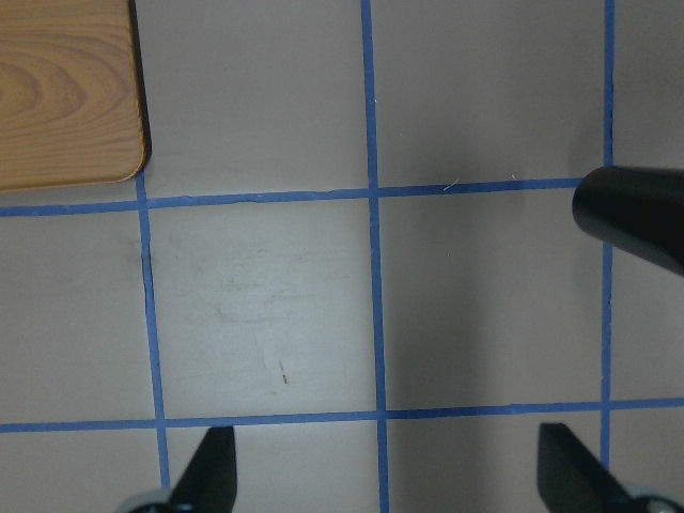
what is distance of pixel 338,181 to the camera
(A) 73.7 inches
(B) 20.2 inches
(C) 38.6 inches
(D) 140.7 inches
B
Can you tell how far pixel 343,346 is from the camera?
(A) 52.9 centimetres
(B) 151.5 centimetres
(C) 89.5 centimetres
A
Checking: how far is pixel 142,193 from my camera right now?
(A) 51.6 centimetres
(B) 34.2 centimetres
A
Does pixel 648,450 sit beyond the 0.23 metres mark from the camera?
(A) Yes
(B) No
A
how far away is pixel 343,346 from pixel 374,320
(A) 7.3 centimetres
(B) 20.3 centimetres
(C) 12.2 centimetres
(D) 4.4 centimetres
D
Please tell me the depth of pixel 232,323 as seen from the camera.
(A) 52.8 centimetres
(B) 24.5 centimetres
A
